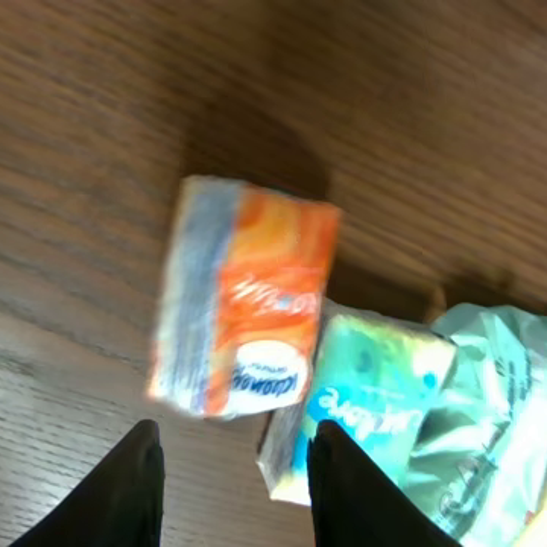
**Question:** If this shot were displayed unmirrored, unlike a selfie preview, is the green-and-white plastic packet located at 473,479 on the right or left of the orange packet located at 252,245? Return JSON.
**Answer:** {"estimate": "right"}

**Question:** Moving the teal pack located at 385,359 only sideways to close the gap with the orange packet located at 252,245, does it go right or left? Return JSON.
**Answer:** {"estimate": "left"}

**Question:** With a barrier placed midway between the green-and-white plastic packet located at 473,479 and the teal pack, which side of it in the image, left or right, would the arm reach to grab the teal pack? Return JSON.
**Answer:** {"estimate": "left"}

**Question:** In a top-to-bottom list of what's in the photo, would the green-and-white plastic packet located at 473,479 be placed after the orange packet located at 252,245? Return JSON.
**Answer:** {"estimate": "yes"}

